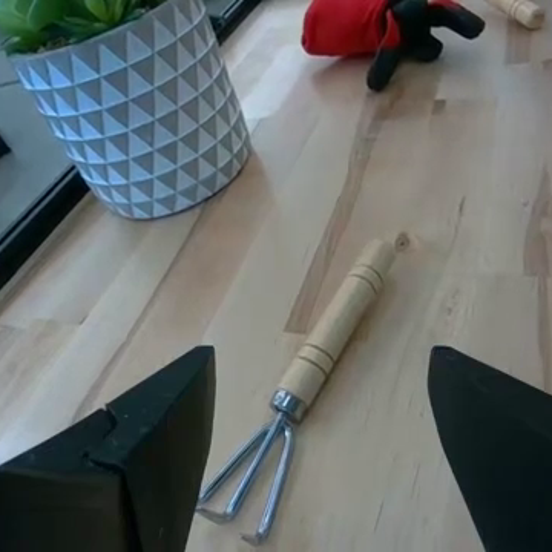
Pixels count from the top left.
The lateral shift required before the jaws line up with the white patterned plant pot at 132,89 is 98 millimeters left.
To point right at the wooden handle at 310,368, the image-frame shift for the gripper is down.
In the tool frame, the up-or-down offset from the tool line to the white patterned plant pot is 61 millimeters up.
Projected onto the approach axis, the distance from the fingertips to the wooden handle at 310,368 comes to 93 millimeters.
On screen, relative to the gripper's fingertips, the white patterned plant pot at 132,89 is higher.
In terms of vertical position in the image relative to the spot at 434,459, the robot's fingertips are further up.
